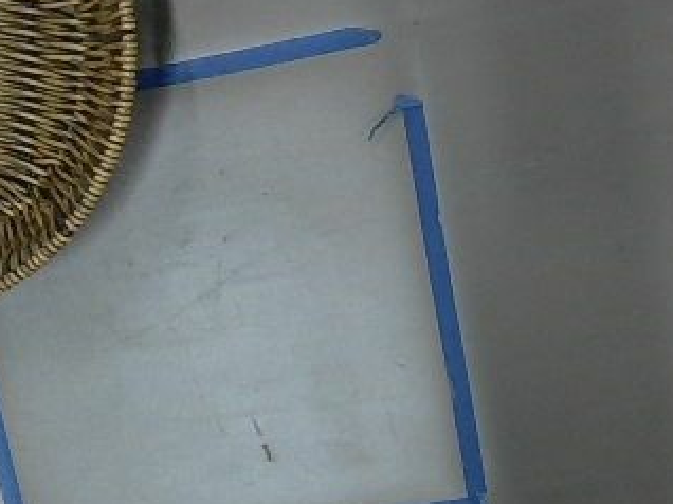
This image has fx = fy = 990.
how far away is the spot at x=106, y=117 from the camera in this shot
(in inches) That's 17.8 in.
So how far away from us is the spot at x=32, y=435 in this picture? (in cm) The depth is 51.3 cm.
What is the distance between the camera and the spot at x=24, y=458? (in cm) Estimated at 51.5 cm.
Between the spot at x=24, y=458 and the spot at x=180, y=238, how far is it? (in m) My estimate is 0.146 m.
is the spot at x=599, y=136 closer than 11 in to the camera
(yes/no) no
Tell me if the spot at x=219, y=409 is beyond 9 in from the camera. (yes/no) yes
